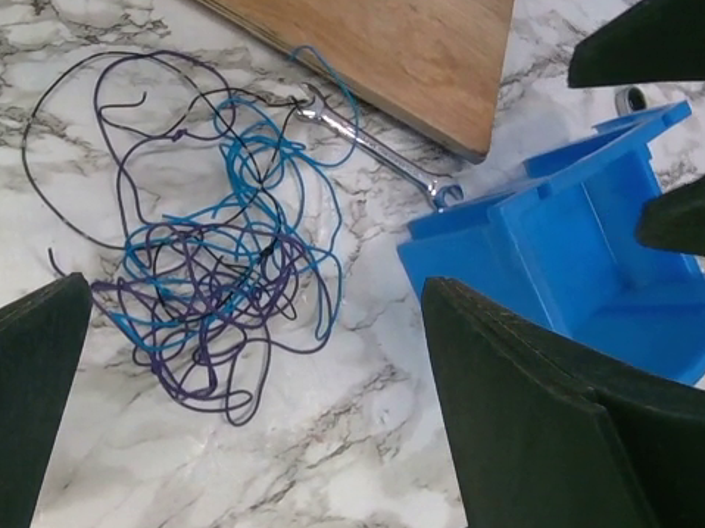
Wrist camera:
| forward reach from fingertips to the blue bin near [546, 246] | 7.7 inches |
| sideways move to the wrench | right by 4.8 inches |
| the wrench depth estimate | 16.5 inches |
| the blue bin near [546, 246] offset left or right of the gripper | right by 8.5 inches |
